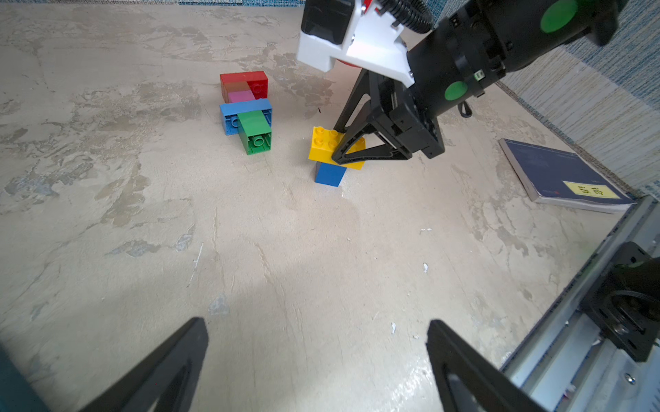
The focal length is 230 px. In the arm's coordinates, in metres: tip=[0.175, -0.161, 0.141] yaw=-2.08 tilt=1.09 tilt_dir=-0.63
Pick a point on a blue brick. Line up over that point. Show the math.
Blue brick: at (328, 172)
Where the gripper would land: (288, 350)
Error right in the image ≈ 0.034 m
Error up in the image ≈ 0.171 m
Image right, in the arm's axes = (cos(yaw), sin(yaw)) = (cos(-2.08), sin(-2.08)) = (-0.487, -0.873)
Image up, in the arm's axes = (-sin(yaw), cos(yaw)) = (0.873, -0.487)
Move = error right × image right + error up × image up = 0.034 × (-0.487, -0.873) + 0.171 × (0.873, -0.487) = (0.133, -0.113) m
New position = tip + move = (0.175, -0.161) + (0.133, -0.113) = (0.308, -0.274) m
Distance to move = √(0.133² + (-0.113)²) = 0.175 m
Lined up before moving (within 0.02 m)? 0.175 ≥ 0.02, so no
